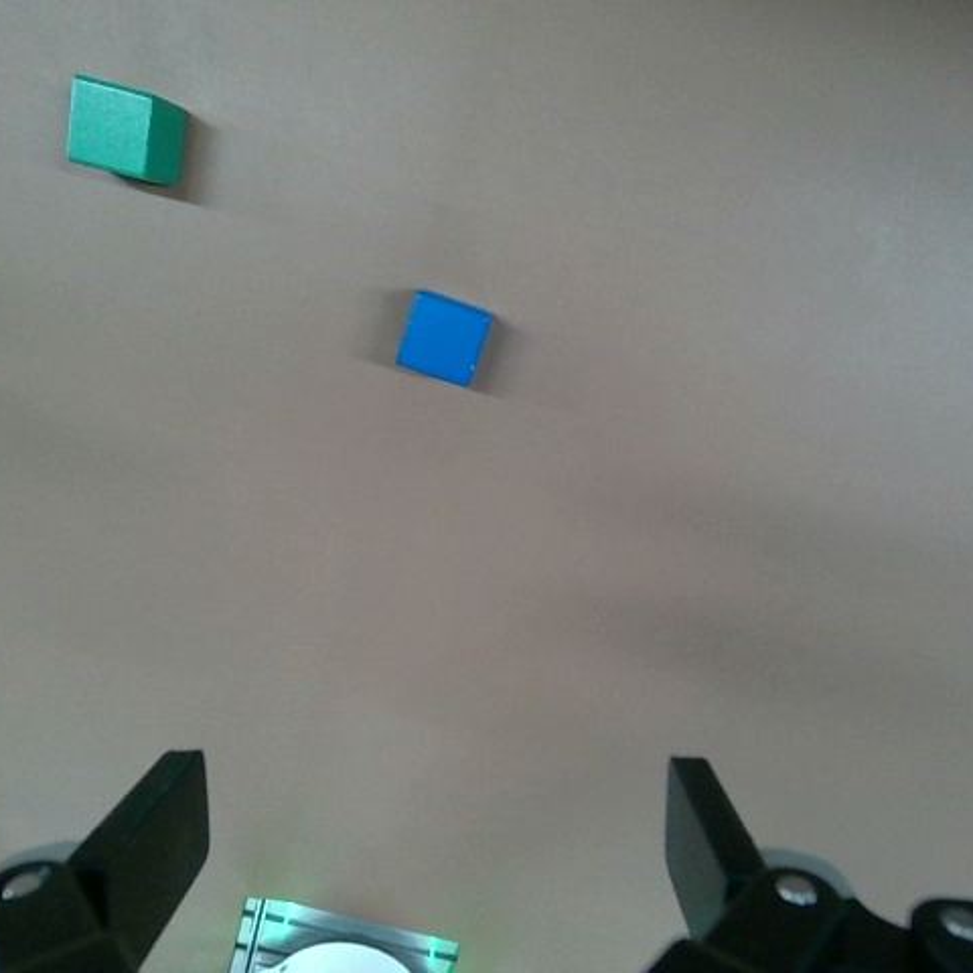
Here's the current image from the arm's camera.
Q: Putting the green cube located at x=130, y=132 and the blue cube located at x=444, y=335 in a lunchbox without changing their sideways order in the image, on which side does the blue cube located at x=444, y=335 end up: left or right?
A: right
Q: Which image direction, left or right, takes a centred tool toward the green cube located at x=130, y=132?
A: left
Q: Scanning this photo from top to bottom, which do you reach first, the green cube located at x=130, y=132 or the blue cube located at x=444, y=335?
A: the green cube
